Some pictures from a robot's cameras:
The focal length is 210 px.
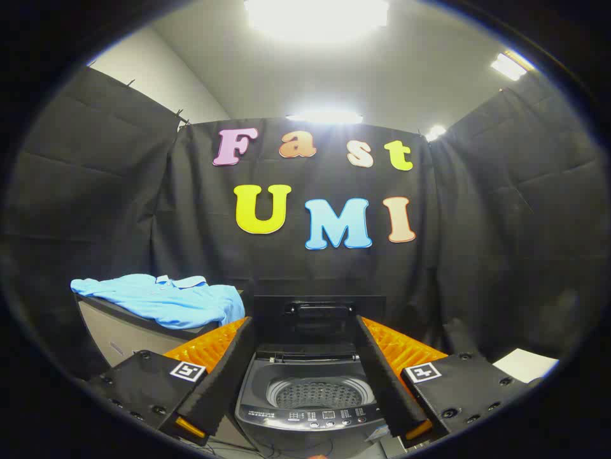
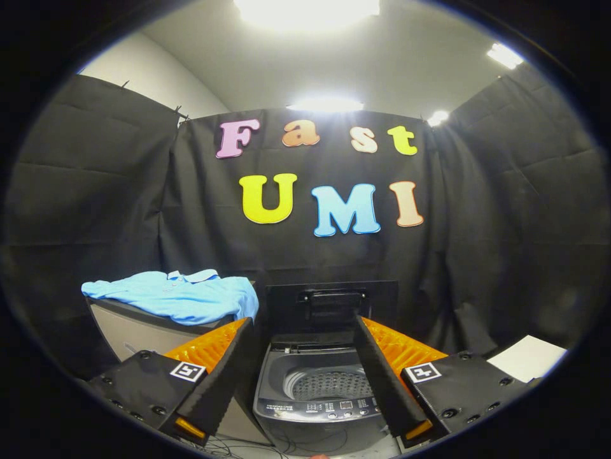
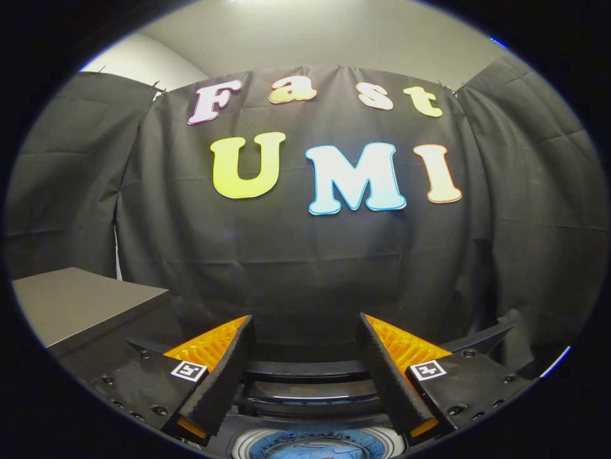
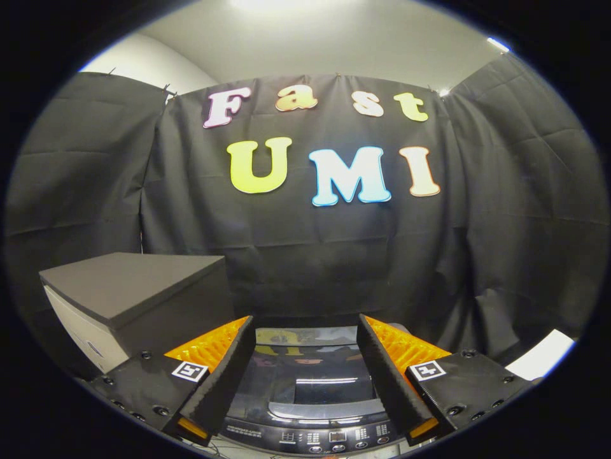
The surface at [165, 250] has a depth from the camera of 0.848m.
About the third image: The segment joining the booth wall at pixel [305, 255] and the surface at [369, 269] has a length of 0.238m.
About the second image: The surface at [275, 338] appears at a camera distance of 0.476m.
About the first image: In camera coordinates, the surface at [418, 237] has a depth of 1.089m.
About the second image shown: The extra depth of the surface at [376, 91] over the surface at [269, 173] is 0.716m.
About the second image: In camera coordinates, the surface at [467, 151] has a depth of 0.866m.
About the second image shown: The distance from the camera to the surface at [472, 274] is 0.771m.
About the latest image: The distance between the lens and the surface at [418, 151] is 0.879m.
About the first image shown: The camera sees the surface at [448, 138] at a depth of 1.047m.
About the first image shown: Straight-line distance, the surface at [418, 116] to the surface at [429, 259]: 2.278m.
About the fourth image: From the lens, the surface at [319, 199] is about 0.920m away.
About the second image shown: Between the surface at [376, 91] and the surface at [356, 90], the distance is 0.252m.
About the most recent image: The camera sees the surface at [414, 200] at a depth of 0.875m.
